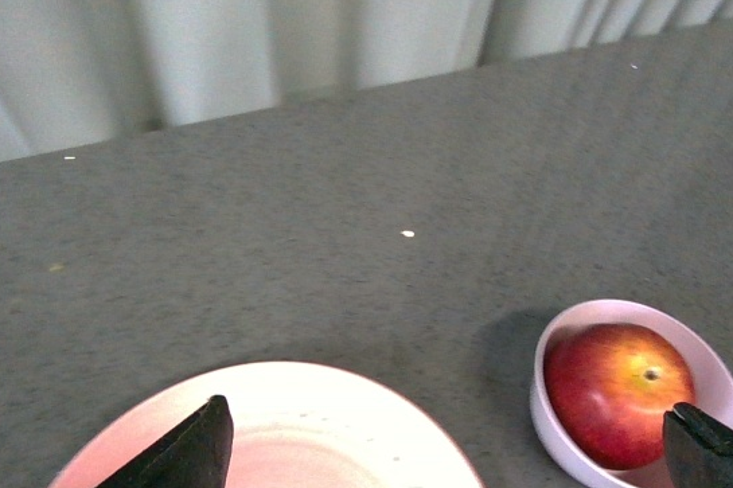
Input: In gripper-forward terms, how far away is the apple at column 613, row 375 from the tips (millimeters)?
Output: 151 millimeters
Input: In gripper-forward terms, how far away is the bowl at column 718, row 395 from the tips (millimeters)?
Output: 153 millimeters
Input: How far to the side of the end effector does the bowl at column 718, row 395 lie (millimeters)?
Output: 172 millimeters right
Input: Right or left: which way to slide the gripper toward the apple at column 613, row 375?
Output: right
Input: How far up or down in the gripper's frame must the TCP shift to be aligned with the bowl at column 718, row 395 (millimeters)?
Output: 121 millimeters down
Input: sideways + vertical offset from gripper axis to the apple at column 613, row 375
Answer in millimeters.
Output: 109 millimeters right, then 105 millimeters down
